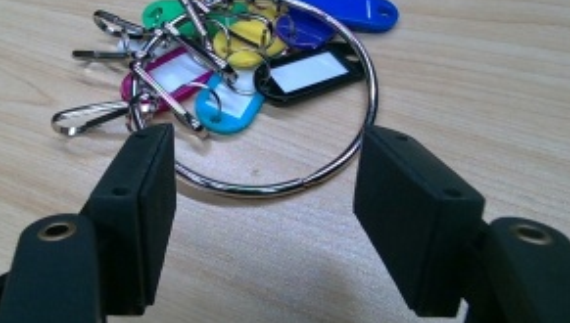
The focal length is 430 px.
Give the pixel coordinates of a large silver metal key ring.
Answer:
(347, 143)

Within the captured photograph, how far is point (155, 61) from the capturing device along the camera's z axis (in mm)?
158

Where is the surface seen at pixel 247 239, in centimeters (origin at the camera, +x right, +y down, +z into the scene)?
(-1.1, 2.3, 12.9)

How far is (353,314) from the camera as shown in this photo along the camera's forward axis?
11.9 cm

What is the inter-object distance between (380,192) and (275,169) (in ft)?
0.195

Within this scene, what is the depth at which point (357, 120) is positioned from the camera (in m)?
0.154

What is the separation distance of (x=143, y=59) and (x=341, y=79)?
0.239 ft

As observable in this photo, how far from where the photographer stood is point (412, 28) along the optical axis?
18.1 cm

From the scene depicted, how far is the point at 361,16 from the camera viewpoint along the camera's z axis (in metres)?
0.176

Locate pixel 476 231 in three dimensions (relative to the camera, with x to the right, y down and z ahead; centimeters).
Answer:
(3.1, 1.1, 7.3)

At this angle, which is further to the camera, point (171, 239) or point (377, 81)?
point (377, 81)

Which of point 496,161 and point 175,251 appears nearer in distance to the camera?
point 175,251

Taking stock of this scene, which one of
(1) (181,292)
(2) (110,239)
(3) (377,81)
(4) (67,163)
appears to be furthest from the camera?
(3) (377,81)

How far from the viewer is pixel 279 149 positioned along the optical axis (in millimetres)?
146

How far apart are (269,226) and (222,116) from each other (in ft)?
0.141

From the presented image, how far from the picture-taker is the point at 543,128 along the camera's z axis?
156 mm

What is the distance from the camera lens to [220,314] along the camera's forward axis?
117 millimetres

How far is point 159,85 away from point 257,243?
0.065m
